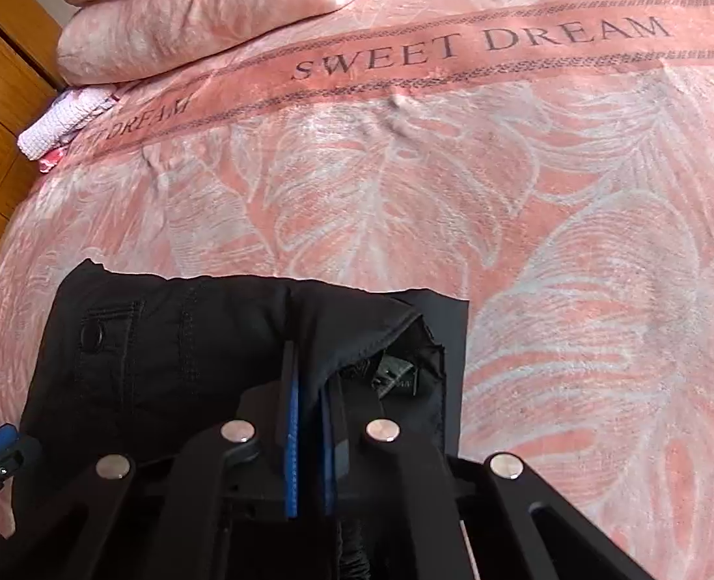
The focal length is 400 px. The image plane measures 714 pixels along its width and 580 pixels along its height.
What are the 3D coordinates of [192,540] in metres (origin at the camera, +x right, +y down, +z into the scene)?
(-0.025, 0.041, 0.051)

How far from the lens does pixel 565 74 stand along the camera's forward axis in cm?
26.3

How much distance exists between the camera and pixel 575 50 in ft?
0.884

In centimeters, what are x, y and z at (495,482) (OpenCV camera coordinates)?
(2.9, 3.9, 7.1)

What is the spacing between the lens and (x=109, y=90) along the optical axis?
61.4 centimetres

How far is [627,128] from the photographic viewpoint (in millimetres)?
224

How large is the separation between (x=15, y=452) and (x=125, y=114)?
1.939 feet

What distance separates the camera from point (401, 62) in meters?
0.344

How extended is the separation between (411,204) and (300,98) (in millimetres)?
188

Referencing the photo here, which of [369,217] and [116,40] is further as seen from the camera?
[116,40]

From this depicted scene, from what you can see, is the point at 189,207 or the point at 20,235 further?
the point at 20,235

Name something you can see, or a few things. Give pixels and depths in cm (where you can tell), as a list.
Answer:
- pink leaf-print bedspread (535, 220): 22.8 cm
- pants (177, 337)

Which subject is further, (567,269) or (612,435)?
(567,269)

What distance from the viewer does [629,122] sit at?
225 mm

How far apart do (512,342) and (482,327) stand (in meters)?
0.020

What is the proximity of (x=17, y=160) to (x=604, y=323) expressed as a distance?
2.177 metres

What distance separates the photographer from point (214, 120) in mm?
415

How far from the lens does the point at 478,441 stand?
0.190m
